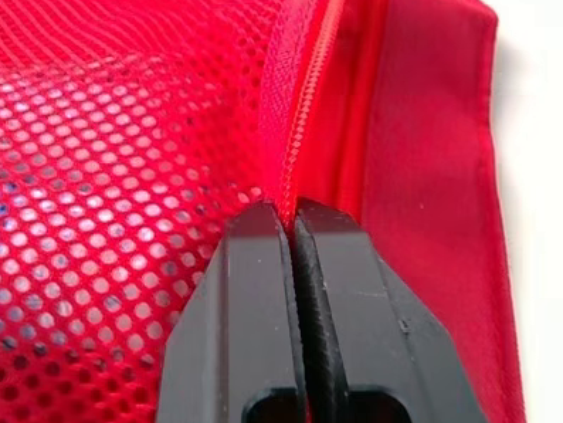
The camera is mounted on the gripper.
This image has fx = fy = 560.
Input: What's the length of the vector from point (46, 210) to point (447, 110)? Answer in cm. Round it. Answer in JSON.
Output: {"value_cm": 10}
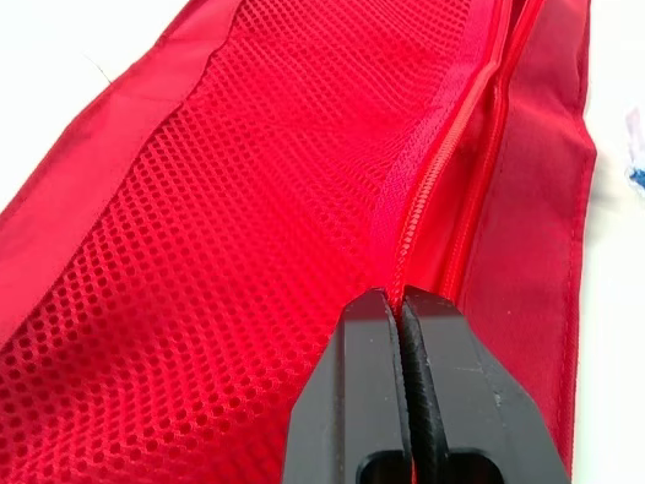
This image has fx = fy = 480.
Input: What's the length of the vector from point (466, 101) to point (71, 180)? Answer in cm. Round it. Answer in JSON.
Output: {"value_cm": 13}
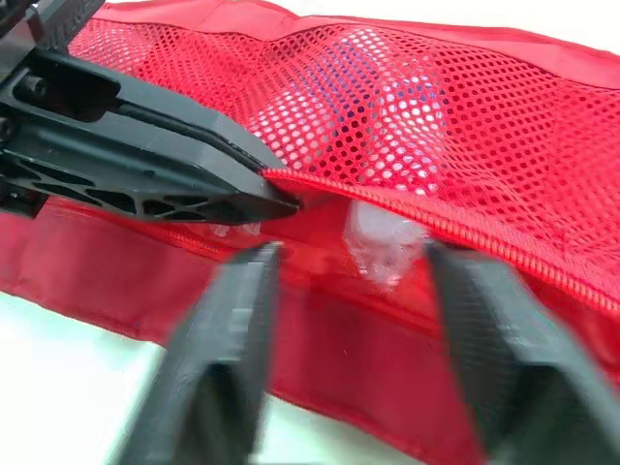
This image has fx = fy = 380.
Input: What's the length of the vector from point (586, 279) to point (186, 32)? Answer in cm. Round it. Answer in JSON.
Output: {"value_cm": 18}
